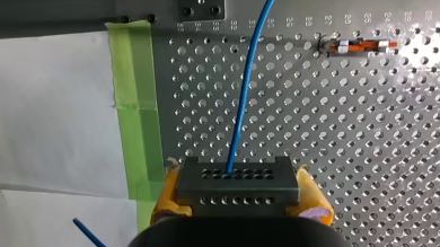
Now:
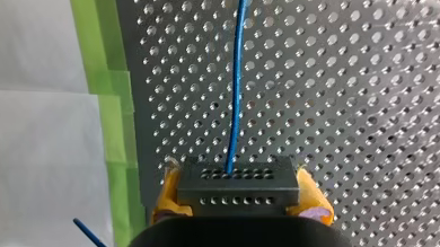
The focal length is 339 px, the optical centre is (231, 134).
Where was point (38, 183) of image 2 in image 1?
out of view
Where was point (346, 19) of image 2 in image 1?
[352, 153]
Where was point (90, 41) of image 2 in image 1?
[135, 156]
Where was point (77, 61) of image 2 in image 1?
[121, 171]
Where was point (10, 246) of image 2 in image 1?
out of view
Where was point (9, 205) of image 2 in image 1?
out of view
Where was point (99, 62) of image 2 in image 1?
[141, 173]
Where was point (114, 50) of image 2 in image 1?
[155, 164]
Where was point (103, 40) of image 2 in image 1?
[146, 156]
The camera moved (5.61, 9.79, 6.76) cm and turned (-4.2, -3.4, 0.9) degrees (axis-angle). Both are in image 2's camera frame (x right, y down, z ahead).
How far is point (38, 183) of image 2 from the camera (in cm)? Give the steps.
In image 1: out of view, so can't triangulate
Estimated depth ≈ 44.9 cm
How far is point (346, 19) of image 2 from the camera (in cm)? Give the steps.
In image 1: (352, 153)
Lens distortion: small
Corrected for the turn = (352, 153) rotated by (4.2, 3.4, -0.9) degrees = (375, 126)
Parallax in y = 126 - 19 = 107 px
Pixels from centre = 126 - 134 = -8 px
Depth = (focal length × move down - pixels from centre × move ahead) / parallax = (339 × 9.79 - (-8) × 6.76) / 107 = (3318.81 - (-54.08)) / 107 = 3372.89 / 107 = 31.5 cm
